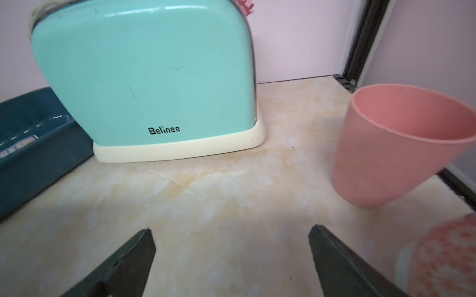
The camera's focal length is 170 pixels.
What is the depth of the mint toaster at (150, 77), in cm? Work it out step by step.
Physical span ≈ 25.0 cm
Edge pixels: (49, 85), (254, 69)
Apparent span = √((254 − 49)² + (85 − 69)²) = 206 px
Depth = focal length × physical span / apparent span = 170 × 25.0 / 206 = 20.6 cm
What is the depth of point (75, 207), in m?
0.23
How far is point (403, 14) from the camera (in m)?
0.31
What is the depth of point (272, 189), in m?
0.22
